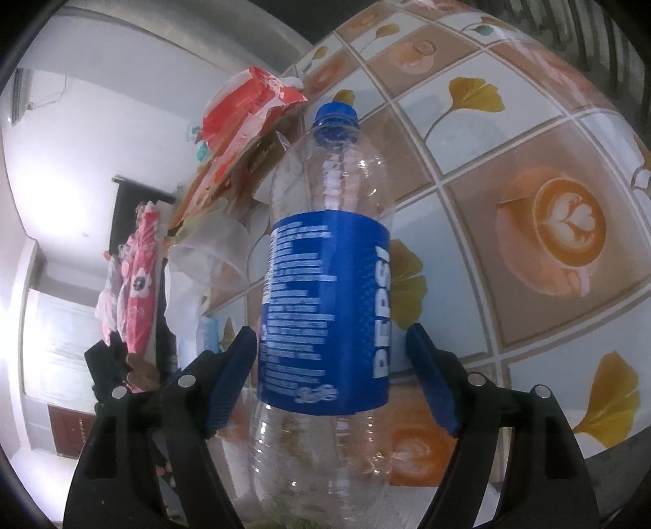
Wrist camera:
Q1. What's the distance from my viewpoint to the surface at column 137, row 224? (Unit: mm) Return JSON.
A1. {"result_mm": 2019}

Q2. What's the camera depth reading for the surface at column 143, row 121? (Unit: mm) Return JSON.
A2. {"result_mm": 1199}

Q3. Could you check which is nearer to the camera, the empty Pepsi bottle seen at column 326, row 309 or the surface at column 152, row 105? Return JSON.
A3. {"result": "empty Pepsi bottle seen at column 326, row 309"}

Q4. how far away is the surface at column 514, row 381 from the camera in this shot
(Unit: mm) Return JSON.
A4. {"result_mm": 106}

